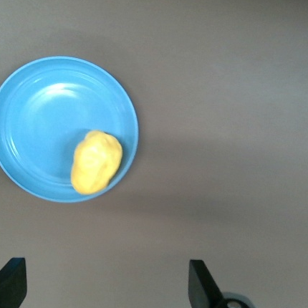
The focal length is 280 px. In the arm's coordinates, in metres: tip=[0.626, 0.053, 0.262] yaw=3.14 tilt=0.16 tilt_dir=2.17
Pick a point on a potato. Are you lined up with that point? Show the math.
Potato: pixel (97, 160)
Where the gripper would land: (104, 171)
Offset right in the picture ≈ -0.009 m
Offset up in the picture ≈ 0.016 m
Picture right, in the arm's axes = (cos(yaw), sin(yaw)) = (cos(3.14), sin(3.14)) = (-1.000, 0.002)
Picture up, in the arm's axes = (-sin(yaw), cos(yaw)) = (-0.002, -1.000)
Move = offset right × picture right + offset up × picture up = -0.009 × (-1.000, 0.002) + 0.016 × (-0.002, -1.000) = (0.009, -0.016) m
Goal = tip + move = (0.626, 0.053) + (0.009, -0.016) = (0.635, 0.037) m
Length of the move = √(0.009² + (-0.016)²) = 0.018 m
Lined up (within 0.02 m)? 0.018 < 0.02, so yes
